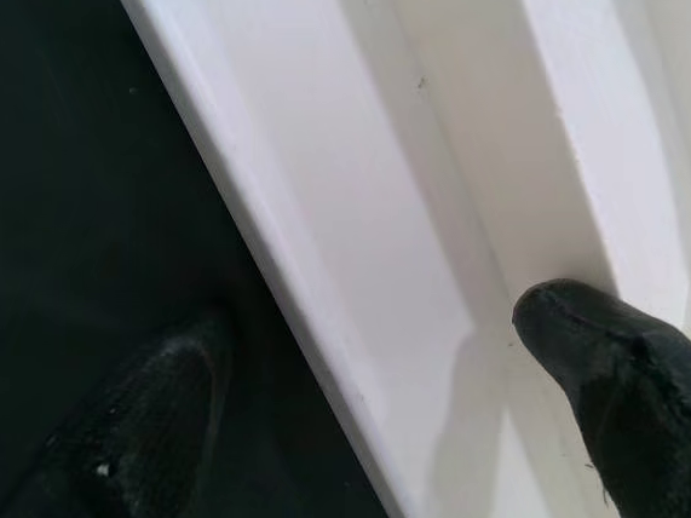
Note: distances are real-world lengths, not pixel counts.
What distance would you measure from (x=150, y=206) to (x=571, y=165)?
82 mm

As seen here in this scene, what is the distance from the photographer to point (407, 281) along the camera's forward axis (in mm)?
115

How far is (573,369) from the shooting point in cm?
7.3

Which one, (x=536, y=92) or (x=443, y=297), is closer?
(x=536, y=92)

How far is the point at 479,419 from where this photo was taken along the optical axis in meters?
0.123

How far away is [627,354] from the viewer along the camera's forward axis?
0.230ft

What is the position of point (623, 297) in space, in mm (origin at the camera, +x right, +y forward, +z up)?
(54, 94, -7)

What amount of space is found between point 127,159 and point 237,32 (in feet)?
0.105

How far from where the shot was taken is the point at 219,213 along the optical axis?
101 millimetres

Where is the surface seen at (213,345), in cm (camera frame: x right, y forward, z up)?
(-2.3, 8.6, -1.5)

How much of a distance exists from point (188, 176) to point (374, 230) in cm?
4.2

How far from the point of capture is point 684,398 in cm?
6.2

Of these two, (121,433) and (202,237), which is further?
(202,237)

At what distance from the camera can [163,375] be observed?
72mm

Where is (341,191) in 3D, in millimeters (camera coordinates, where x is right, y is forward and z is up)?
(-1, 108, 15)

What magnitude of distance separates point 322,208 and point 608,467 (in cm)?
6.8

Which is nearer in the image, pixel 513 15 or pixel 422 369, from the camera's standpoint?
pixel 513 15

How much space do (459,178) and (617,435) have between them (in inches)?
2.95

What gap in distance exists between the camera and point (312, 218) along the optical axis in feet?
0.337

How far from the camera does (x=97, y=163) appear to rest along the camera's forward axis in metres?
0.091
